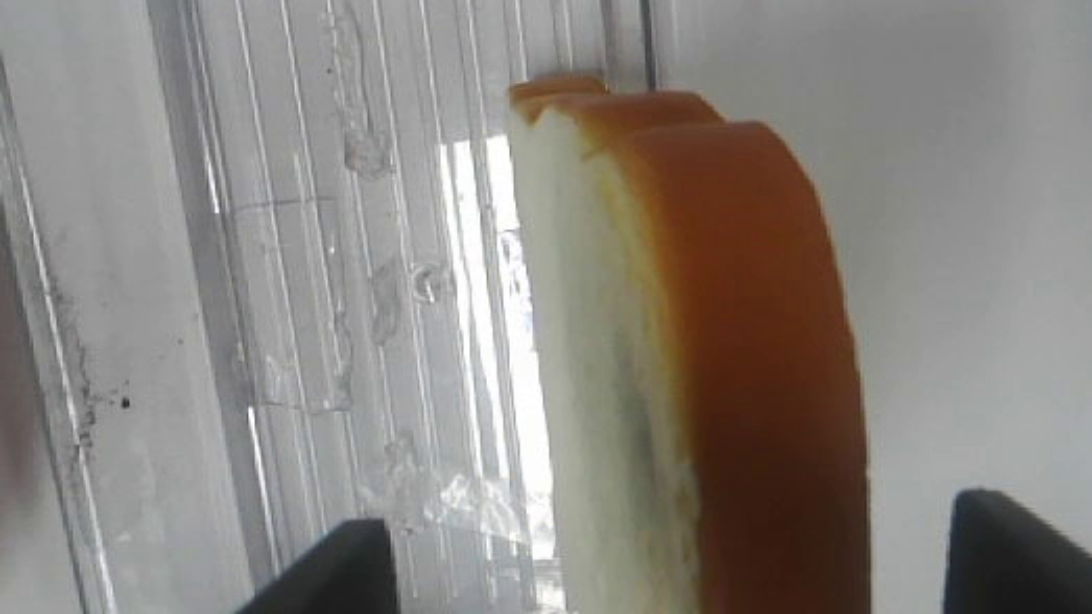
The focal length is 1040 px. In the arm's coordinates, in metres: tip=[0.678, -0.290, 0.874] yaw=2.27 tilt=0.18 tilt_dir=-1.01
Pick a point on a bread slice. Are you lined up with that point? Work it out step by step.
Bread slice: pixel (694, 470)
Where the gripper would land: (654, 576)
Offset right in the picture ~ 0.005 m
Offset up in the picture ~ 0.017 m
Picture right, in the arm's axes = (cos(yaw), sin(yaw)) = (cos(2.27), sin(2.27)) = (-0.644, 0.765)
Picture up, in the arm's axes = (-sin(yaw), cos(yaw)) = (-0.765, -0.644)
Move = offset right * picture right + offset up * picture up = 0.005 * (-0.644, 0.765) + 0.017 * (-0.765, -0.644) = (-0.016, -0.007) m
New position = tip + move = (0.678, -0.290) + (-0.016, -0.007) = (0.662, -0.297) m
Distance to move = sqrt((-0.016)**2 + (-0.007)**2) = 0.017 m
Lined up (within 0.02 m)? 0.017 < 0.02, so yes
